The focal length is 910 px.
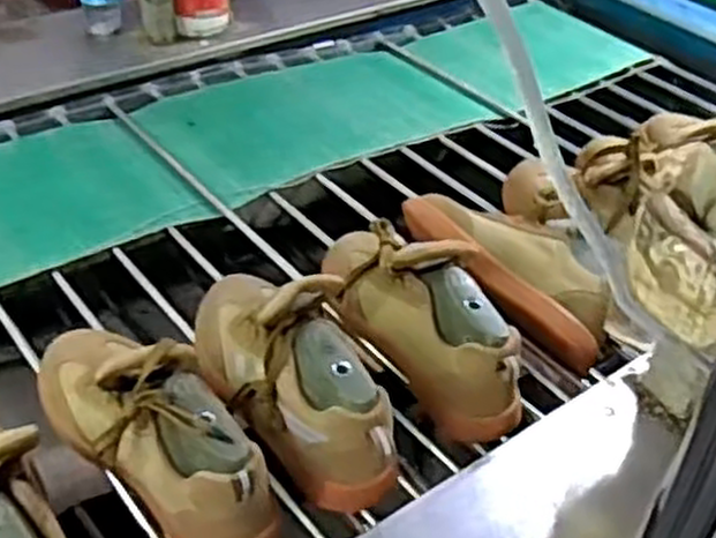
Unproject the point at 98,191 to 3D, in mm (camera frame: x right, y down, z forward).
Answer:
(-311, -93, 1110)

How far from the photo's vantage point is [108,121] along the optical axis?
48.95 inches

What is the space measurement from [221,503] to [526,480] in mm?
242

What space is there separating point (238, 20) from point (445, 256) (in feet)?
2.605

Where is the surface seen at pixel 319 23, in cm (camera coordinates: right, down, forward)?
(-6.1, -40.2, 150.6)

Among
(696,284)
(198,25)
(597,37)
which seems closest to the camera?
(696,284)

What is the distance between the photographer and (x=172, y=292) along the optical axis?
4.478 feet

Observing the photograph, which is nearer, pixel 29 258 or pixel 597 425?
pixel 597 425

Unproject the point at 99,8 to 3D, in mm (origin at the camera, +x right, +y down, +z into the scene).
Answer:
(-371, -374, 1333)

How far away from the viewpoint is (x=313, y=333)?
2.460 ft

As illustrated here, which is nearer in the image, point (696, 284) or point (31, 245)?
point (696, 284)

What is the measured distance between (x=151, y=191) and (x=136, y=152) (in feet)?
0.295

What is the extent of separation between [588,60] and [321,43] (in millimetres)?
446

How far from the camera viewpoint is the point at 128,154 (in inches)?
46.08

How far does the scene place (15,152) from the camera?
117.0cm

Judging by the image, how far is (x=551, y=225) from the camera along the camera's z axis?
969 mm

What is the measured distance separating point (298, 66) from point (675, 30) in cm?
68.4

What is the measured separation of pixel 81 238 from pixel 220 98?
0.360 m

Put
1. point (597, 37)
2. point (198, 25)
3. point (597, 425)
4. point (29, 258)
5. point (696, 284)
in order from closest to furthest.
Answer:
1. point (696, 284)
2. point (597, 425)
3. point (29, 258)
4. point (198, 25)
5. point (597, 37)

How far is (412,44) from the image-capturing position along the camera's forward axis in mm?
1533

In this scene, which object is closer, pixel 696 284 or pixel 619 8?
pixel 696 284

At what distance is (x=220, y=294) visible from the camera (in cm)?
88.1

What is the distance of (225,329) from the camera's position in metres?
0.841
